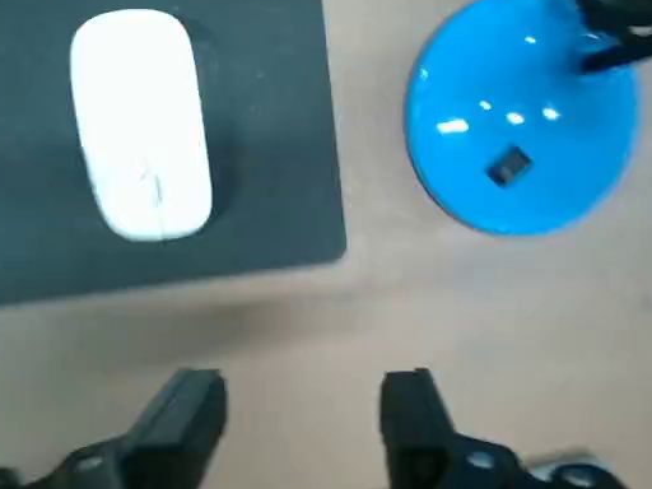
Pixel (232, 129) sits 10.0 inches from the camera.
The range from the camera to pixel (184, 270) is 10.4 inches.
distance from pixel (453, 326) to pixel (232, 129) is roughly 6.6 inches
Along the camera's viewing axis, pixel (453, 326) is 11.3 inches out.
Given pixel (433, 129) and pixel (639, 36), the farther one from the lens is pixel (433, 129).
